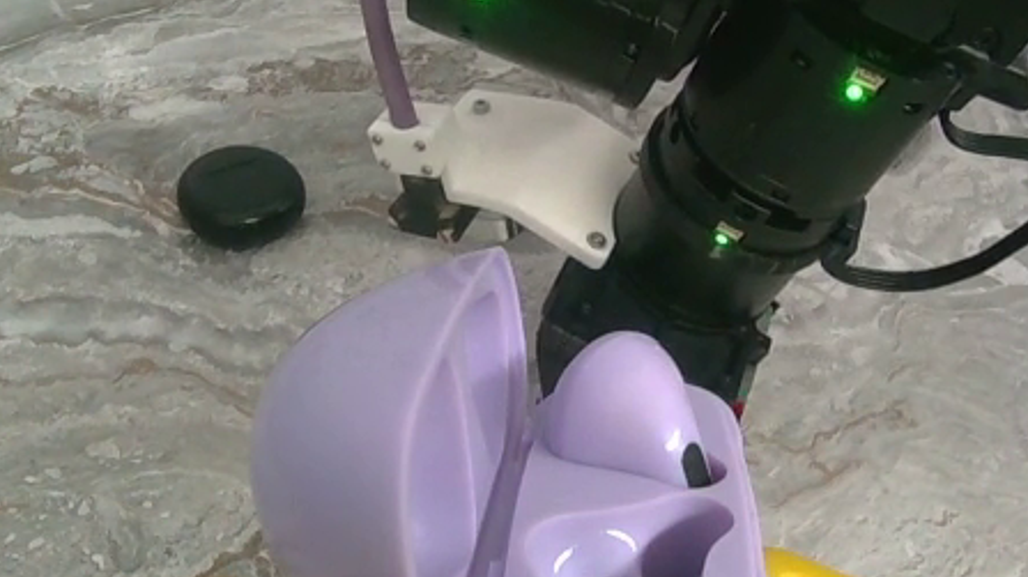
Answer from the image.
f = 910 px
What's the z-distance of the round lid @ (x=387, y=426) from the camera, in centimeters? Roughly 5.7 centimeters.
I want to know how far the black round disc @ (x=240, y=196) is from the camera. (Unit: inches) It's about 14.2 inches away.
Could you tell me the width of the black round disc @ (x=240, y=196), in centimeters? 4.8 centimeters wide.
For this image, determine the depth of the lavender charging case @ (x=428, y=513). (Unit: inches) Its depth is about 2.4 inches.
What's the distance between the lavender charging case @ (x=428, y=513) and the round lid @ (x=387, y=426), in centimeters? Around 0.8 centimeters, point to point.
